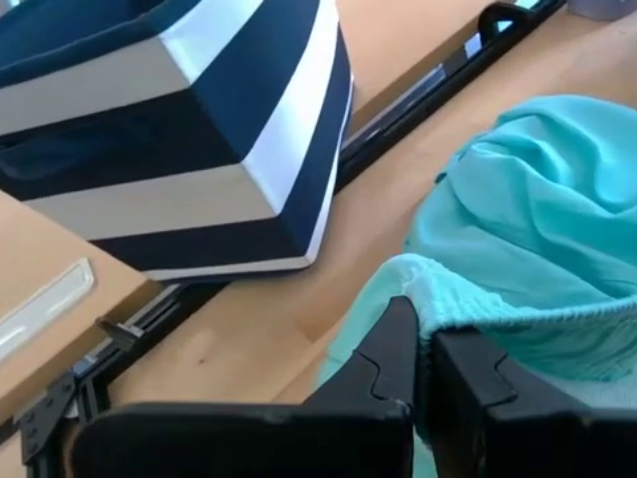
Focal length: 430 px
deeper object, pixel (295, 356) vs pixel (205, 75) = pixel (295, 356)
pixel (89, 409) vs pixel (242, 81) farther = pixel (89, 409)
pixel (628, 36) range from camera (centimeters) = 48
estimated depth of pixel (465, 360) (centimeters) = 7
